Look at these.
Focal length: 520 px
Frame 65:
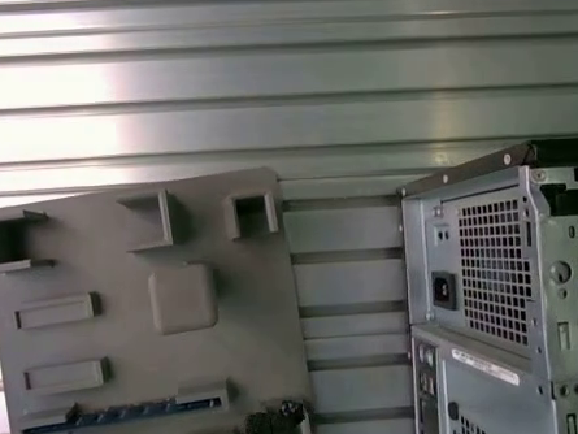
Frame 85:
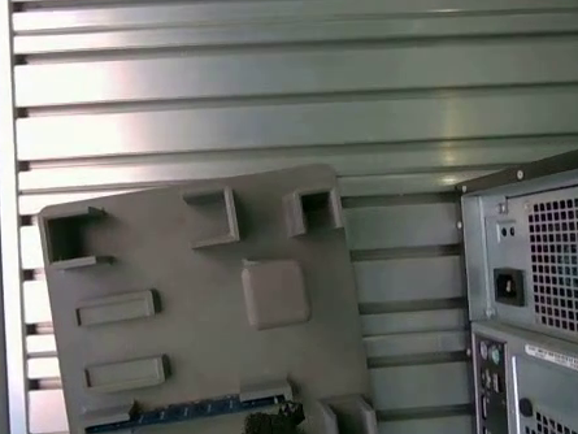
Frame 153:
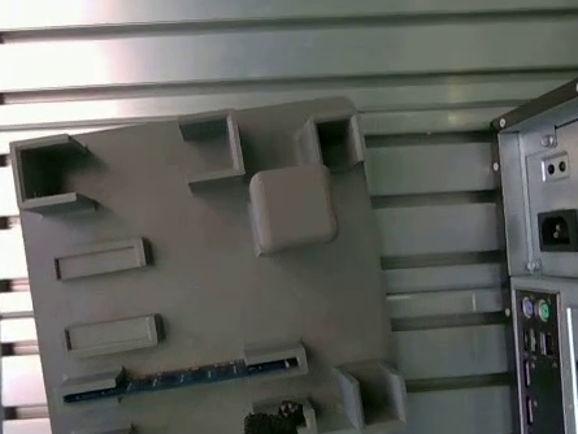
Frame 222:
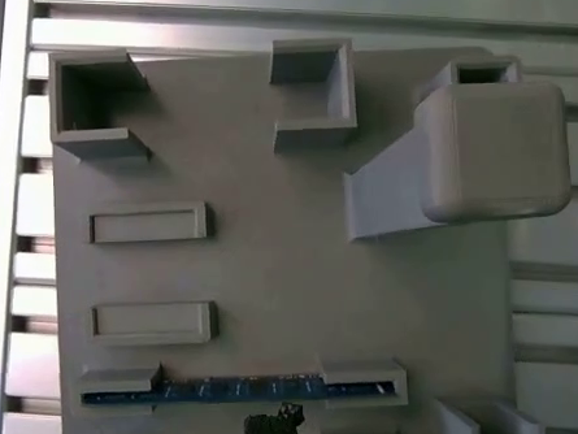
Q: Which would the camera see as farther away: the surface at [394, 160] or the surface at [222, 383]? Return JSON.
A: {"answer": "surface at [222, 383]"}
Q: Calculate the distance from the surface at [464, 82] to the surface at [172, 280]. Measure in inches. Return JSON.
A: {"answer_in": 6.2}
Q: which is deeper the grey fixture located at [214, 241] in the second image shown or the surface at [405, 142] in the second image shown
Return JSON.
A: {"answer": "surface at [405, 142] in the second image shown"}
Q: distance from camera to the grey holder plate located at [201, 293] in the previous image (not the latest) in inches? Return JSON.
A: {"answer_in": 12.3}
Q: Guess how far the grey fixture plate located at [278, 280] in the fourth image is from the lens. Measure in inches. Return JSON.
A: {"answer_in": 9.6}
